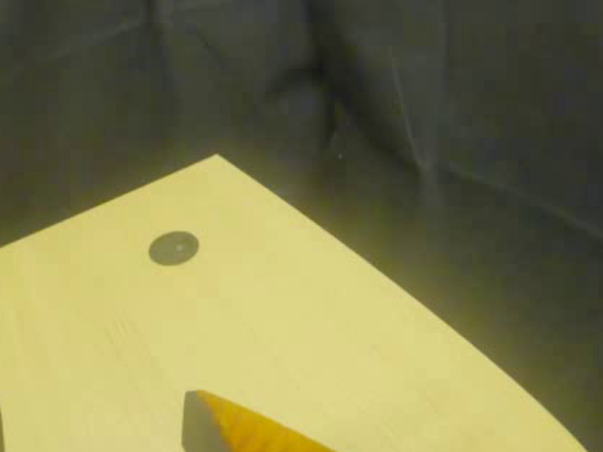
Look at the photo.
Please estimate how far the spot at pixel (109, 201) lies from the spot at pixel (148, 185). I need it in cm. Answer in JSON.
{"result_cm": 8.2}
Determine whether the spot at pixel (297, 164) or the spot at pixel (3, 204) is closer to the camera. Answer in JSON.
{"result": "spot at pixel (3, 204)"}
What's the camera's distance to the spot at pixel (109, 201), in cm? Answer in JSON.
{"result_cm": 65.9}
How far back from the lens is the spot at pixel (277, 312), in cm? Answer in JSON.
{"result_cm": 44.0}
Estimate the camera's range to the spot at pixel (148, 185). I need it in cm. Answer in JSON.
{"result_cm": 62.6}
